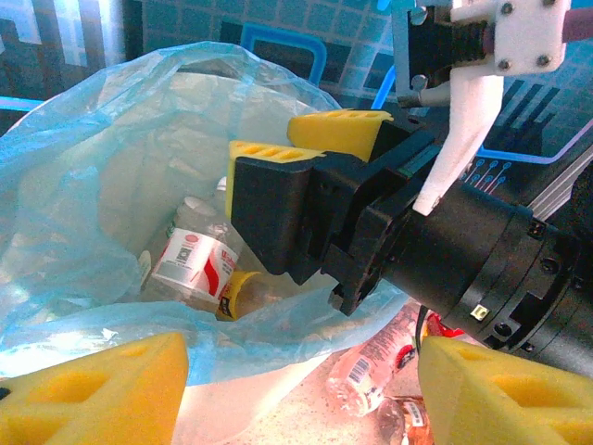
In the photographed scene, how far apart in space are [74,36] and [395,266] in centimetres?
44.9

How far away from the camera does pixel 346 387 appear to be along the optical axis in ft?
1.368

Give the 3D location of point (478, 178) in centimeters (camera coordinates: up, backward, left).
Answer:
(9.3, -76.3, -38.8)

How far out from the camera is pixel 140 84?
0.260m

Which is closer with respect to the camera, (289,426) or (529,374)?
(529,374)

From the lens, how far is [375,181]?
0.138 meters

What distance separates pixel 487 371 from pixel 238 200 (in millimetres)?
120

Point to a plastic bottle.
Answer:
(236, 297)

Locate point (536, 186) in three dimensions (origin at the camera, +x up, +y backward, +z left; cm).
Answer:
(8.2, -83.0, -55.9)

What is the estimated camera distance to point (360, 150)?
0.659 feet

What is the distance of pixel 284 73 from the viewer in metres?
0.328

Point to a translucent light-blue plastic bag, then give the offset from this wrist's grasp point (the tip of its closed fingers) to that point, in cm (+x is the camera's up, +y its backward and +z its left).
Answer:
(83, 176), offset (6.5, -15.1, 14.6)

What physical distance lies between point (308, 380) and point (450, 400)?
16.63 inches

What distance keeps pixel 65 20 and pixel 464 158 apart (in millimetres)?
456

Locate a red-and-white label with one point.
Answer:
(190,264)

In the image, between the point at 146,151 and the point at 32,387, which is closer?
the point at 32,387

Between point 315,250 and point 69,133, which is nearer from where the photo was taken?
point 315,250

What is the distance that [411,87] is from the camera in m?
0.119

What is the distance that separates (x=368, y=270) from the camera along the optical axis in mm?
141

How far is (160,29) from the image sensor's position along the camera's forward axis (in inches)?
16.50
